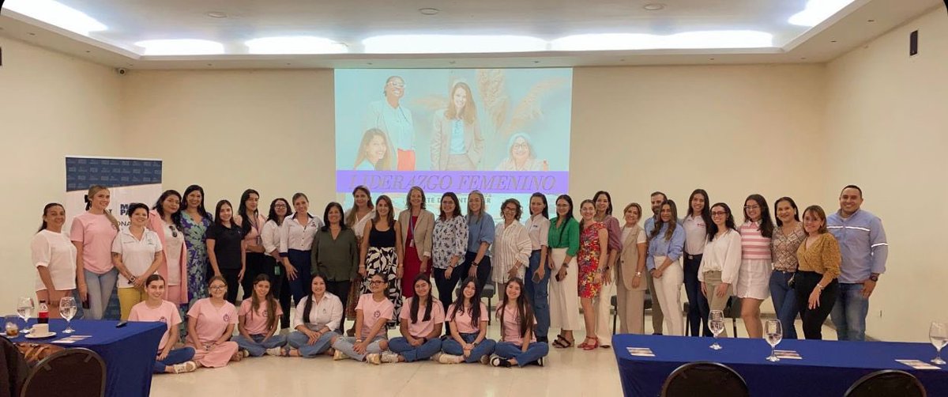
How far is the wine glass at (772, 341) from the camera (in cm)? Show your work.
Edges: (773, 318), (773, 362)
Actual size ≈ 18.9 cm
Size in the image = 362 - 318 = 44 px
Focal length ≈ 740 px
Distance = focal length · actual size / size in the image = 740 · 18.9 / 44 = 317.9 cm
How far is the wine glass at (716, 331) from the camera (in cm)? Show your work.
Edges: (716, 310), (718, 350)
Actual size ≈ 18.6 cm
Size in the image = √((718 - 716)² + (350 - 310)²) = 40 px
Distance = focal length · actual size / size in the image = 740 · 18.6 / 40 = 344.1 cm
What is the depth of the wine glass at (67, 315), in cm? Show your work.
Edges: (68, 296), (68, 334)
Actual size ≈ 19.5 cm
Size in the image = 334 - 296 = 38 px
Distance = focal length · actual size / size in the image = 740 · 19.5 / 38 = 379.7 cm
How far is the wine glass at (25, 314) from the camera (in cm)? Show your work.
Edges: (31, 297), (22, 332)
Actual size ≈ 18.6 cm
Size in the image = √((31 - 22)² + (332 - 297)²) = 36 px
Distance = focal length · actual size / size in the image = 740 · 18.6 / 36 = 382.3 cm
